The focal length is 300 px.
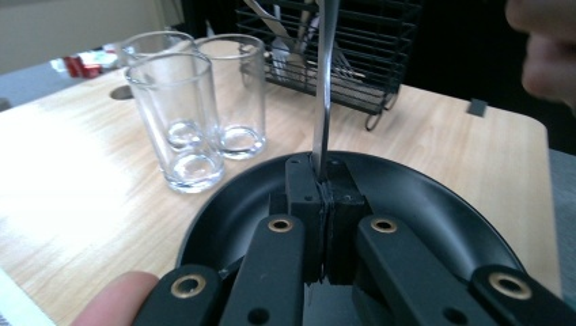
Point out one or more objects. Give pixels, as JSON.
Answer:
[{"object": "metal utensil", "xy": [325, 75]}]

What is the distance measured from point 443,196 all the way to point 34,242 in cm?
32.1

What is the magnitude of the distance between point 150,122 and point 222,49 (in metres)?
0.109

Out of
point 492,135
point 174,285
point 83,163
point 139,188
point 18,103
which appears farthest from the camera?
point 18,103

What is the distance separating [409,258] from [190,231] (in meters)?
0.161

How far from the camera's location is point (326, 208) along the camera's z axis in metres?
0.083

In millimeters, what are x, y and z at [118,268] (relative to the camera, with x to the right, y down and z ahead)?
(-124, 77, 215)

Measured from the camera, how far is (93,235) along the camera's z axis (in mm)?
235

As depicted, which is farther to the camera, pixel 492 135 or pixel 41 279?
pixel 492 135

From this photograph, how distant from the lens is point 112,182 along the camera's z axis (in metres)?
0.282

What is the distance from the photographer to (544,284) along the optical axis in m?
0.211

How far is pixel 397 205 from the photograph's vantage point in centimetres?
24.1

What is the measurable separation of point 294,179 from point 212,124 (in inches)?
6.52

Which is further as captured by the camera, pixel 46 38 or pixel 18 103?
pixel 18 103

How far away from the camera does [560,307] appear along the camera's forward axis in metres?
0.051

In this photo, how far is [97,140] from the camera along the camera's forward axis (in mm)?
333

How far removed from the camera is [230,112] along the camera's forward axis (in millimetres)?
272

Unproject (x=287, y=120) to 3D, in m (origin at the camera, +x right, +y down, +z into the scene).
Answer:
(0.000, -0.054, 0.374)
